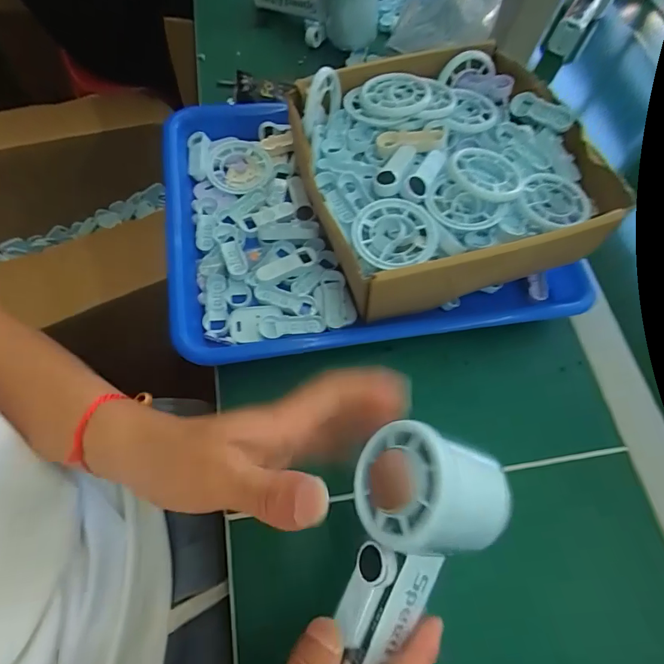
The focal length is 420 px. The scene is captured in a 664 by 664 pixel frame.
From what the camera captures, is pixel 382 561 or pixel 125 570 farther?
pixel 125 570

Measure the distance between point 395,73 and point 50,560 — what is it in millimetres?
414

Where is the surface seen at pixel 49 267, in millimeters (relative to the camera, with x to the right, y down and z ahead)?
(-409, -93, 613)

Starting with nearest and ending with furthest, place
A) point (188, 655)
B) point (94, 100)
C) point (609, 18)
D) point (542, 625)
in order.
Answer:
1. point (542, 625)
2. point (188, 655)
3. point (609, 18)
4. point (94, 100)

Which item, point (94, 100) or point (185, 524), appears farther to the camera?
point (94, 100)

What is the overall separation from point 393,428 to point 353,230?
0.477 feet

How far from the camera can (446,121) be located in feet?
1.09

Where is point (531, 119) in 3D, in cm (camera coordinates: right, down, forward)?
(16.0, -17.0, 33.9)

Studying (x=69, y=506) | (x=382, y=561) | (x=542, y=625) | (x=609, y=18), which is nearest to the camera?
(x=382, y=561)

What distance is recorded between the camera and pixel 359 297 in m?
0.30

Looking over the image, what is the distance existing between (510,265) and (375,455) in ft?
0.56

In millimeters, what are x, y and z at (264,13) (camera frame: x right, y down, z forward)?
(-80, -376, 501)

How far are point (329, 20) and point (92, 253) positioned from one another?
45.0 centimetres

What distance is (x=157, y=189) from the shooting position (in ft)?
2.67

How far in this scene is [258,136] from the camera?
1.325 feet

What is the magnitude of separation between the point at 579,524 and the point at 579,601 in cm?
4.8

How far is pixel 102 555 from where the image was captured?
28.1 centimetres

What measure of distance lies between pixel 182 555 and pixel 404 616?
19.7 cm

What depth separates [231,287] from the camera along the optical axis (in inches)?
13.29

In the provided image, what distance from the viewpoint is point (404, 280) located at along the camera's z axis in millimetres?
277

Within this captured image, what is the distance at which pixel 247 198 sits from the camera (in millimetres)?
373

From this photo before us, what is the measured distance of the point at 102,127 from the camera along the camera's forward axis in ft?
2.28
